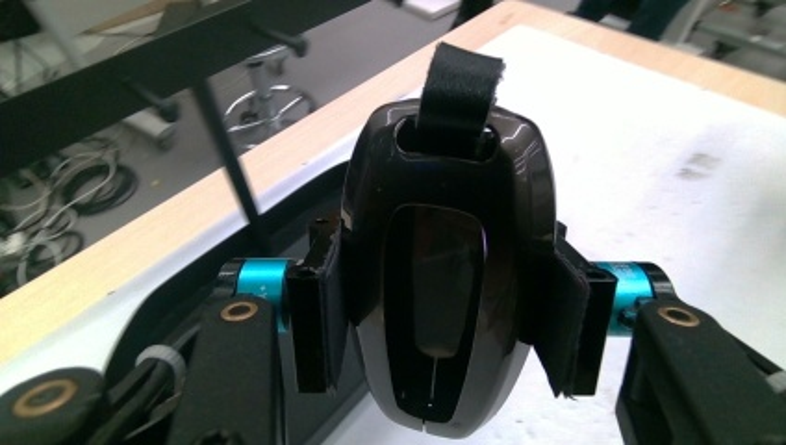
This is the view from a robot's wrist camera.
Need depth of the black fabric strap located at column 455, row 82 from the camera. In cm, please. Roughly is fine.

7

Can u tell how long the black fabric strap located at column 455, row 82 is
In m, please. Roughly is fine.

0.02

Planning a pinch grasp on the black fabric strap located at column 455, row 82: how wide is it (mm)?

12

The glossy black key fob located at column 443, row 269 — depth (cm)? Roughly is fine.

8

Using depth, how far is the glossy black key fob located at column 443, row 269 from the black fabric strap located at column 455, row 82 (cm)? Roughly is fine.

4

